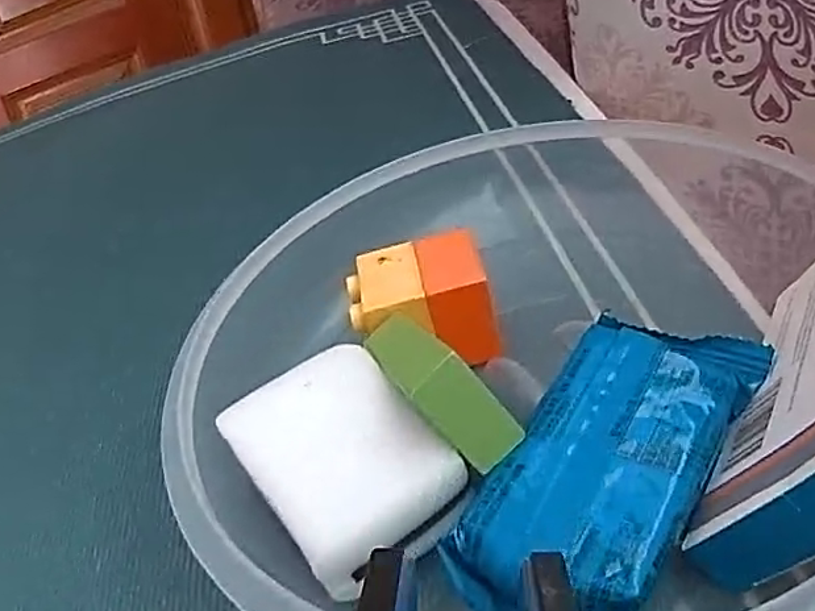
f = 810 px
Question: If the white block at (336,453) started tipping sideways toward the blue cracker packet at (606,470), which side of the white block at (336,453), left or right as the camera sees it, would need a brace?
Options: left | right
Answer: right

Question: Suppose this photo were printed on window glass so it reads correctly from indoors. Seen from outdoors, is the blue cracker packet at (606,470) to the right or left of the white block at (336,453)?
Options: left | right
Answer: left

